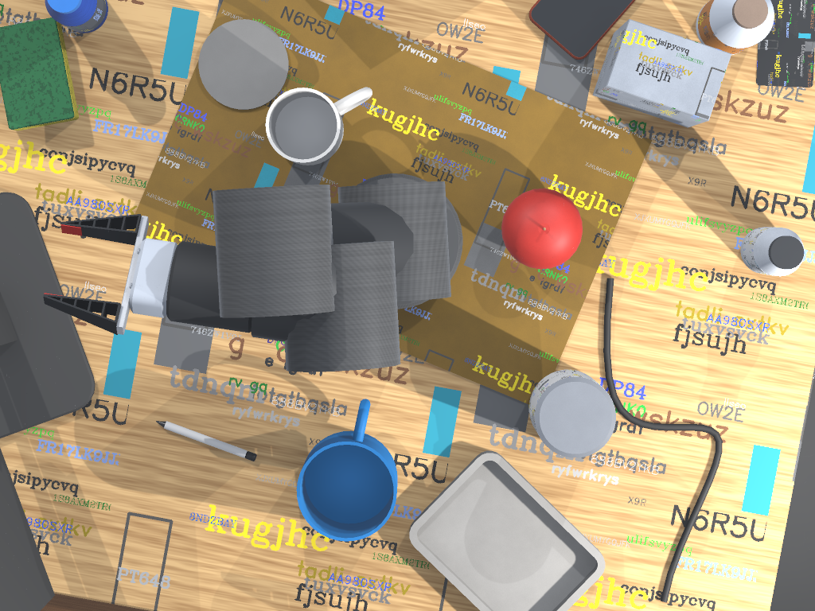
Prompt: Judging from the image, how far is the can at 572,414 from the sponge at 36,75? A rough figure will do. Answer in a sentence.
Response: It comes to 2 ft.

